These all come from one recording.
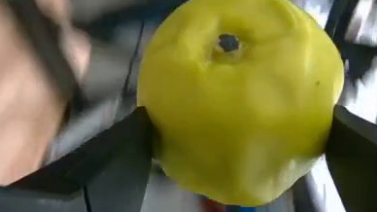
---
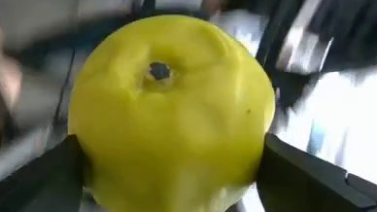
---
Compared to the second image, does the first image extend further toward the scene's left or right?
left

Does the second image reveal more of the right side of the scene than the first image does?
yes

